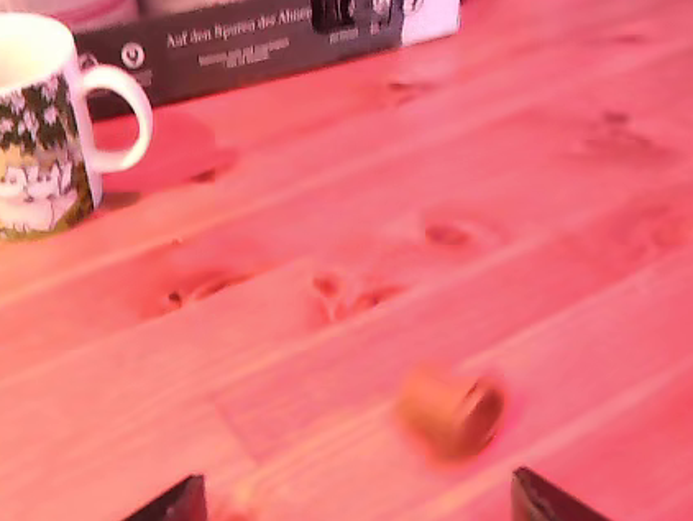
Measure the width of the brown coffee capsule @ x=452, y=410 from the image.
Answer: About 38 millimeters
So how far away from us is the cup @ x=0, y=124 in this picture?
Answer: About 316 millimeters
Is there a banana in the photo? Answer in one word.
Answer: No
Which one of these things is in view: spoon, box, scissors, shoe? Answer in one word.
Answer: Box
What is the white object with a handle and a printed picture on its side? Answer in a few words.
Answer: a mug
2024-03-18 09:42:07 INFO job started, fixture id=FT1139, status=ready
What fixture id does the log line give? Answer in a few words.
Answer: FT1139
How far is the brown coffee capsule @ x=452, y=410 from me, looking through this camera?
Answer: About 284 millimeters
